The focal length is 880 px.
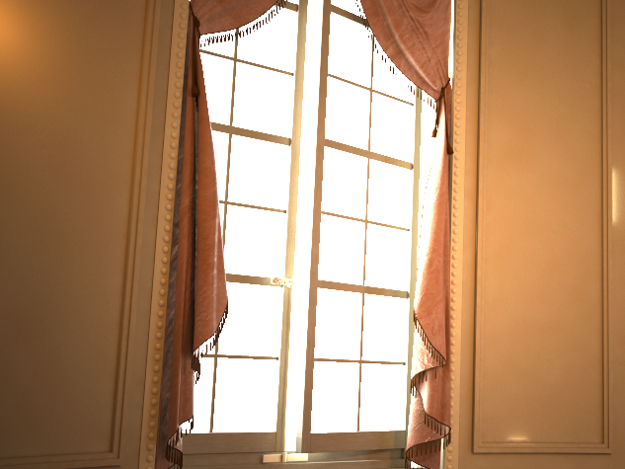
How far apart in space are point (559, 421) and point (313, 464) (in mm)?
1156

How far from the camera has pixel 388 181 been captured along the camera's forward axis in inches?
161

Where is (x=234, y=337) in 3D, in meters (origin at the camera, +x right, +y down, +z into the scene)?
(-0.32, 0.42, 3.66)

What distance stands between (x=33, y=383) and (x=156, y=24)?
134 centimetres

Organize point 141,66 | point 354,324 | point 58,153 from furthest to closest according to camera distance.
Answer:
point 354,324 > point 141,66 > point 58,153

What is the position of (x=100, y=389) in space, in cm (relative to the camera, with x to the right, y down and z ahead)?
(-71, 52, 305)

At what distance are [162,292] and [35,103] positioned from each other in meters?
0.78

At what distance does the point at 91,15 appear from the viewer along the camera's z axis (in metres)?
3.13

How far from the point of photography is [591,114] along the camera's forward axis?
420 centimetres

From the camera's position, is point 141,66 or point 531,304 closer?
point 141,66

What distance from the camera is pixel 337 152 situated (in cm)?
390

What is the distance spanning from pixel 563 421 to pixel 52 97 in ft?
8.45

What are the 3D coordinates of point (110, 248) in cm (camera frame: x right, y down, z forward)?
(-69, 5, 312)

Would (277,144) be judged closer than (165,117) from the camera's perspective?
No

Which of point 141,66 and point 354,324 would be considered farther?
point 354,324

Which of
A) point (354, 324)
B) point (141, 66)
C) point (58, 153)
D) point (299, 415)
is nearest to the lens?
point (58, 153)

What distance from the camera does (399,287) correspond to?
13.4 feet

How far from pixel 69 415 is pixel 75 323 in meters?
0.30

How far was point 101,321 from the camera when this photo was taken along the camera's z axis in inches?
121

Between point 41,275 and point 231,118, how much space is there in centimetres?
116

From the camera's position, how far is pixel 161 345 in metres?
3.22

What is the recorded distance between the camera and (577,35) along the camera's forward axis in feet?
14.0

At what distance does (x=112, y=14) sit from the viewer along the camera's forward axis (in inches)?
126
